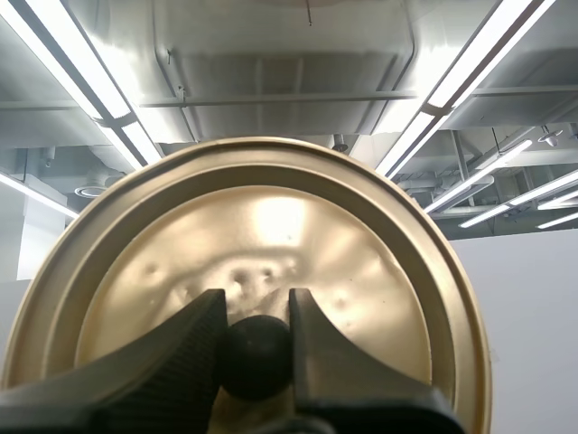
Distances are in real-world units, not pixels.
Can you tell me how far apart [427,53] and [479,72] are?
885 mm

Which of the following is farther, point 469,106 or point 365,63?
point 469,106

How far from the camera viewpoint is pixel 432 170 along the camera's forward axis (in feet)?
11.49

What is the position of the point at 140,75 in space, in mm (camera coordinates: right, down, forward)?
(-675, -612, 1516)

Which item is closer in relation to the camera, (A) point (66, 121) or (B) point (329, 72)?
(B) point (329, 72)

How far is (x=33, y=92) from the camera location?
5.641ft

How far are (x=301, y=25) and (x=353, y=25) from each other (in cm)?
21.0

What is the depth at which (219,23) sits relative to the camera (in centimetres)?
133.3

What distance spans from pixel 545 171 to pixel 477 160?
0.71 metres

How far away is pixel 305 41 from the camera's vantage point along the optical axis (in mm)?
1425

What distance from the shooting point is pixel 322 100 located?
1734 mm

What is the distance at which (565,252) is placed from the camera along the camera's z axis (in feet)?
1.73

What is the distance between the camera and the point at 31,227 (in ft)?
8.06

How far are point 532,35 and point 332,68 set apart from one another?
964 millimetres

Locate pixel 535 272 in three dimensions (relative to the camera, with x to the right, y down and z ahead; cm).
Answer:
(35.3, 8.3, 51.2)

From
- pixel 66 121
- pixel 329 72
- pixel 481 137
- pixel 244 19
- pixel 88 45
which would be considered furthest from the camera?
pixel 481 137

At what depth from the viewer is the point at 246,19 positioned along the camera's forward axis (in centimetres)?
132.3

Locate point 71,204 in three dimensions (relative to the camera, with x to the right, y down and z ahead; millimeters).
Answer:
(-1912, -96, 2975)

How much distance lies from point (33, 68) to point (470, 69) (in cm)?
181.7

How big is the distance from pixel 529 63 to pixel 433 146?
133.3 cm

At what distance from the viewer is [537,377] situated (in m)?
0.44

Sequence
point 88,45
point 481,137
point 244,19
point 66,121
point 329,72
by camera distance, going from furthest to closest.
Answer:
point 481,137 → point 66,121 → point 329,72 → point 244,19 → point 88,45
